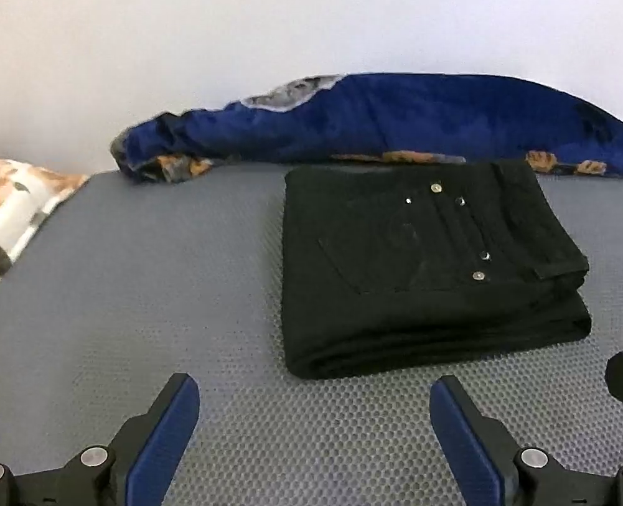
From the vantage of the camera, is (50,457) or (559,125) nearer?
(50,457)

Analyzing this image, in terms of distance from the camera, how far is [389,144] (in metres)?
0.46

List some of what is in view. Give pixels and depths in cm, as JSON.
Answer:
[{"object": "blue blanket", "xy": [391, 129], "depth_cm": 44.6}, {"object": "black pants", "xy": [422, 266], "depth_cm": 30.2}]

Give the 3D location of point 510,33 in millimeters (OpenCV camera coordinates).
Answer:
(287, -324, 439)

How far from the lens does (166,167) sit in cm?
48.9

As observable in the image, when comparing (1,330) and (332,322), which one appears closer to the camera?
(332,322)

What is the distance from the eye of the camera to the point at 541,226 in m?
0.30

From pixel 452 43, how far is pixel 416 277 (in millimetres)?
382

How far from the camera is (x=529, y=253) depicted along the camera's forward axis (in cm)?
28.2

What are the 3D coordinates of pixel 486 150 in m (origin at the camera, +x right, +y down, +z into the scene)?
(0.224, -0.135, 0.446)

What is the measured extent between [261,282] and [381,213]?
12.7 centimetres

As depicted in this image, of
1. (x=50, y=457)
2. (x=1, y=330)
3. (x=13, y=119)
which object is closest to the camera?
(x=50, y=457)

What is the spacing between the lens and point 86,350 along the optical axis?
294 mm

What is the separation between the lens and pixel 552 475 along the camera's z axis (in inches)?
2.43

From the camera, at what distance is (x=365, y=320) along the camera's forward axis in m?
0.26

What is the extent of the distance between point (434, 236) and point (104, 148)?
0.58 m

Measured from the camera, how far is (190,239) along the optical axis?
40.4 centimetres

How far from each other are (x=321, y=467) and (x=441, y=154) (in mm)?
392
